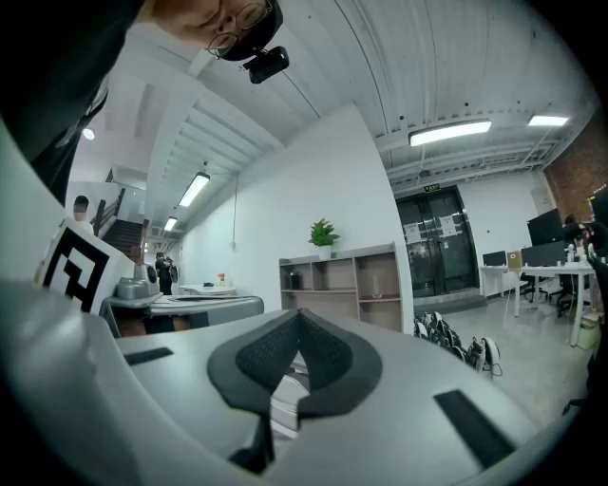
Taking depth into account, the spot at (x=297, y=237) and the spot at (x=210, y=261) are 1.96 m apart.
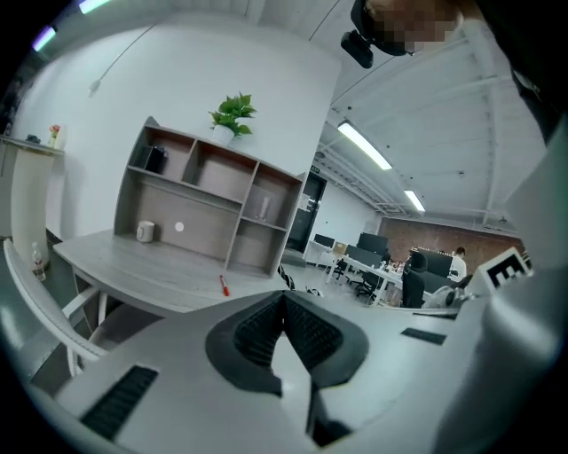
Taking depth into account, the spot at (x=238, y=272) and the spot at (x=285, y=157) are 0.71 m apart.
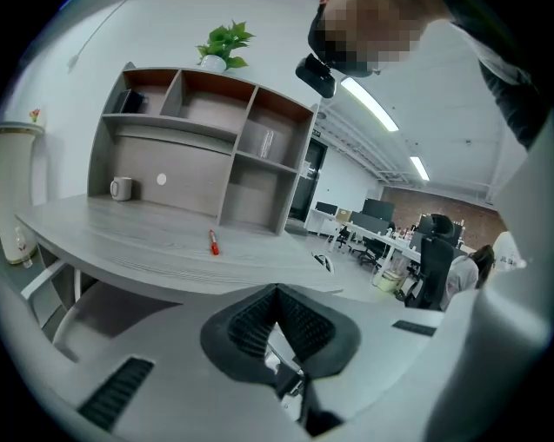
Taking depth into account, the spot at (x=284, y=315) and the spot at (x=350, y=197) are 4.97 m apart.
